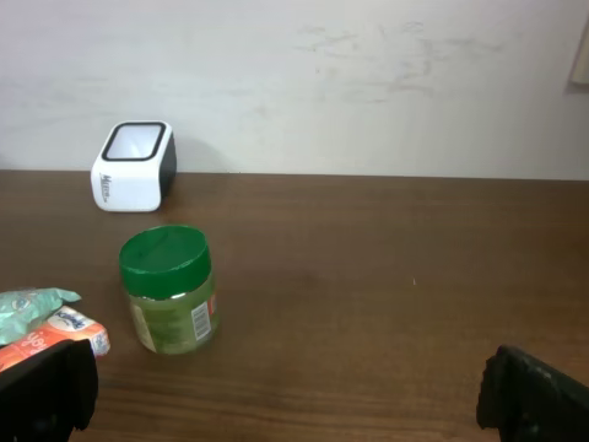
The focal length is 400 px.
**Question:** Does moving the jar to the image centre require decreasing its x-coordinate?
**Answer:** No

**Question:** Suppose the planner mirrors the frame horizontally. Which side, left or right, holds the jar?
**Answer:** Right

